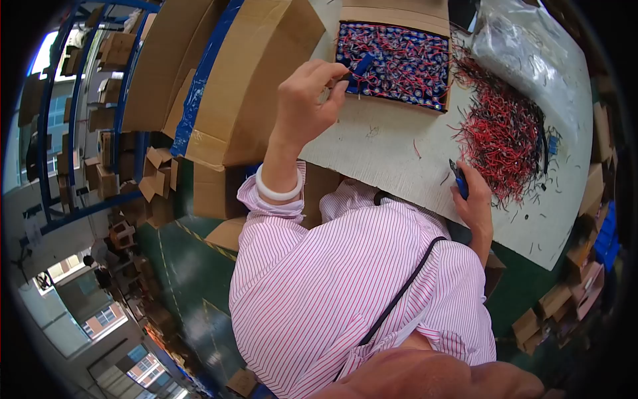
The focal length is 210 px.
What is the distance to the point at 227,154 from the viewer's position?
311 millimetres

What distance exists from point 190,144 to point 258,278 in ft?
0.832

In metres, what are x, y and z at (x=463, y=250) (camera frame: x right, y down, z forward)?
(0.209, 0.075, 0.236)

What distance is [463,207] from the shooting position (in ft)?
0.954

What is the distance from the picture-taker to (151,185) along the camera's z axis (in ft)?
5.263

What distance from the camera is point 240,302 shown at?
0.609ft

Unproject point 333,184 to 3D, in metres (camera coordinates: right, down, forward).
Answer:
(0.048, -0.046, 0.673)

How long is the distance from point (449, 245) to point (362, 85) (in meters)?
0.299

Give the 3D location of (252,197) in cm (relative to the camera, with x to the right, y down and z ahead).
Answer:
(-11.1, -0.1, 32.9)

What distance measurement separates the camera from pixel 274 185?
287 millimetres

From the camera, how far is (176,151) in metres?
0.298

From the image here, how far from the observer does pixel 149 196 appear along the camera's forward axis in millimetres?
1652

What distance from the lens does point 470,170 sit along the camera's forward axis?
0.281 m

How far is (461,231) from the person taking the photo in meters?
0.445
